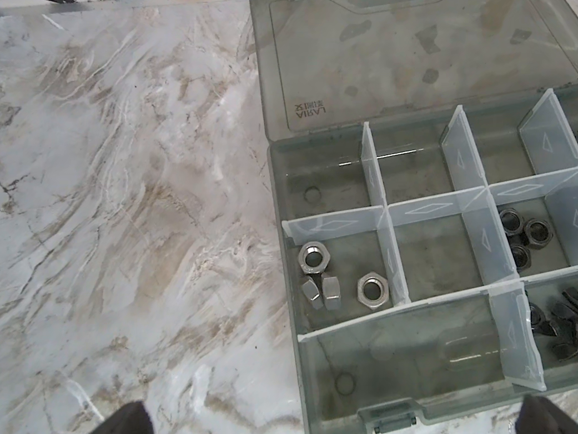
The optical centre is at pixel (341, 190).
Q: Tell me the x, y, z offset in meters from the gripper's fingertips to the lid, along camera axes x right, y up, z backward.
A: (0.103, 0.223, -0.283)
